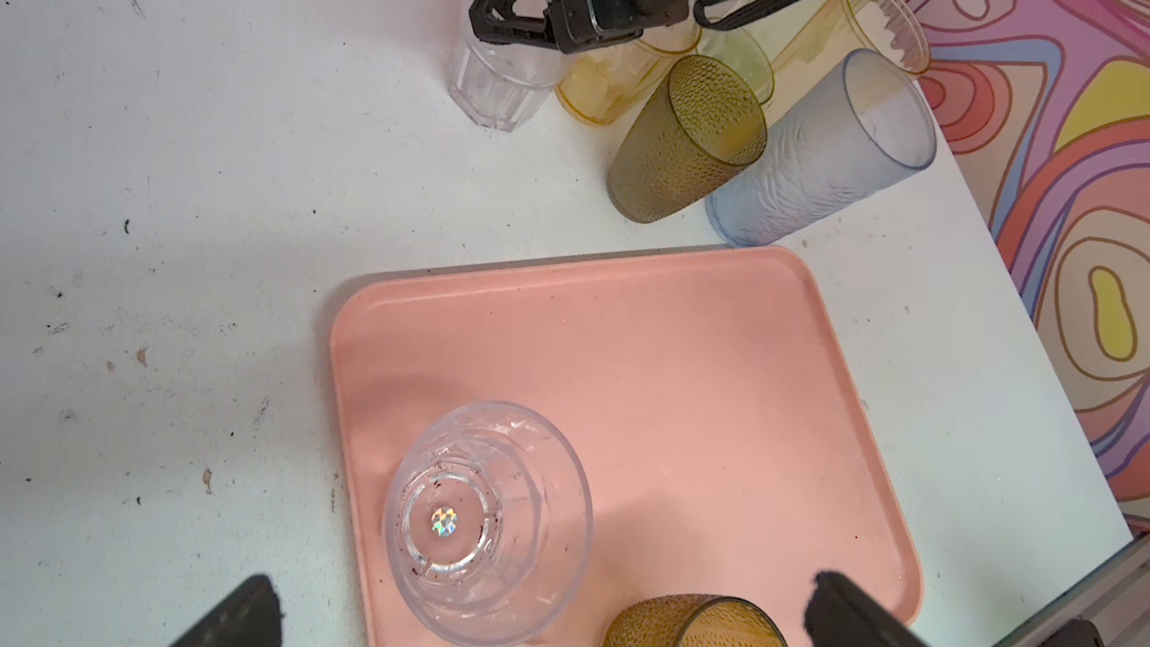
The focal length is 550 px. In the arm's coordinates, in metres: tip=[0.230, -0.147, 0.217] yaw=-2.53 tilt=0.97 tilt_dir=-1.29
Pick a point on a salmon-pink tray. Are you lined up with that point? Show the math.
Salmon-pink tray: pixel (677, 359)
Where the gripper would land if it went straight down: (404, 585)
Offset right in the image ≈ 0.193 m
Offset up in the image ≈ 0.126 m
Image right, in the arm's axes = (cos(yaw), sin(yaw)) = (cos(-2.53), sin(-2.53)) = (-0.819, -0.574)
Image up, in the arm's axes = (-sin(yaw), cos(yaw)) = (0.574, -0.819)
Move = offset right × image right + offset up × image up = 0.193 × (-0.819, -0.574) + 0.126 × (0.574, -0.819) = (-0.086, -0.214) m
Target = tip + move = (0.230, -0.147) + (-0.086, -0.214) = (0.144, -0.361) m
Length of the move = √((-0.086)² + (-0.214)²) = 0.231 m
Lined up (within 0.02 m)? 0.231 ≥ 0.02, so no
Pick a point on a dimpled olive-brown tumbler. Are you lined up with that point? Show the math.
Dimpled olive-brown tumbler: pixel (698, 132)
Where the gripper would land if it went straight down: (404, 585)
Offset right in the image ≈ 0.165 m
Offset up in the image ≈ 0.242 m
Image right, in the arm's axes = (cos(yaw), sin(yaw)) = (cos(-2.53), sin(-2.53)) = (-0.819, -0.574)
Image up, in the arm's axes = (-sin(yaw), cos(yaw)) = (0.574, -0.819)
Move = offset right × image right + offset up × image up = 0.165 × (-0.819, -0.574) + 0.242 × (0.574, -0.819) = (0.004, -0.293) m
Target = tip + move = (0.230, -0.147) + (0.004, -0.293) = (0.234, -0.440) m
Length of the move = √(0.004² + (-0.293)²) = 0.293 m
Lined up (within 0.02 m)? 0.293 ≥ 0.02, so no
